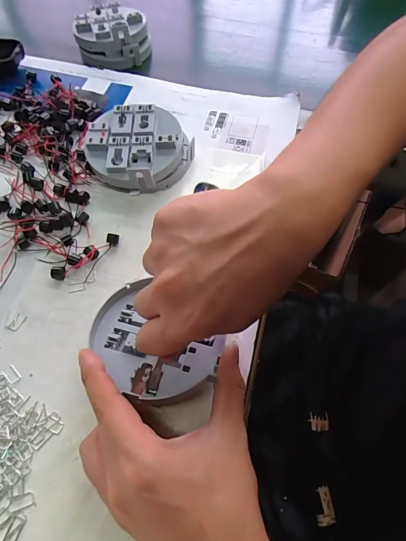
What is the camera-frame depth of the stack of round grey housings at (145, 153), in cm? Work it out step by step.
Edges: (84, 148), (194, 148)
Real size across the view ≈ 11.9 cm
Apparent size = 194 - 84 = 110 px
Focal length ≈ 330 px
Depth = focal length · real size / apparent size = 330 · 11.9 / 110 = 35.7 cm
